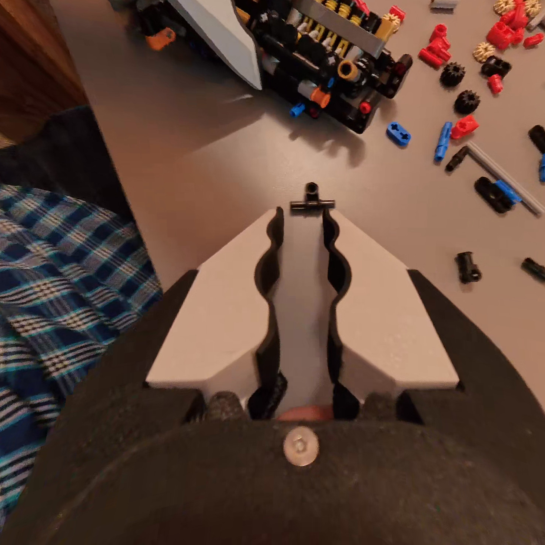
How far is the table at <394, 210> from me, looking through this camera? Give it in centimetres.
15.3 centimetres
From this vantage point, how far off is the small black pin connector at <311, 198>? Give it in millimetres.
153 millimetres
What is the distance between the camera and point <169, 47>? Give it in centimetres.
17.5 centimetres
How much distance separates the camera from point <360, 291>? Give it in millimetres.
85 millimetres
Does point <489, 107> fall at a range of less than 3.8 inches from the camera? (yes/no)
No
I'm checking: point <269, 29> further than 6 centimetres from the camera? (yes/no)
Yes
